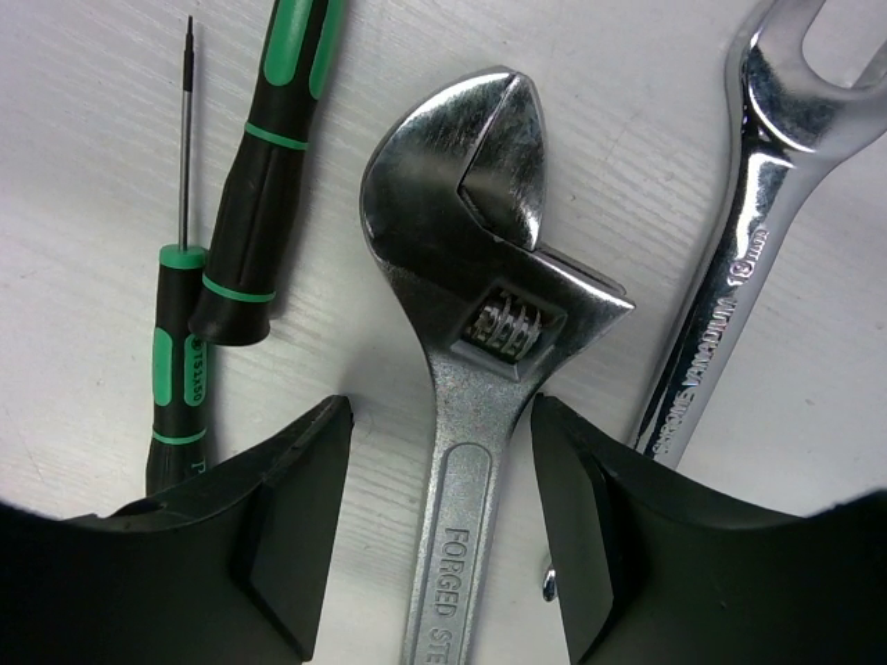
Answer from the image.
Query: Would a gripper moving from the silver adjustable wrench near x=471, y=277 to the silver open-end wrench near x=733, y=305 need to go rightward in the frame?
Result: yes
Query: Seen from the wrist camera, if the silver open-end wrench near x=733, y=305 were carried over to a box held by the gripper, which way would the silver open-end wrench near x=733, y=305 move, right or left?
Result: left
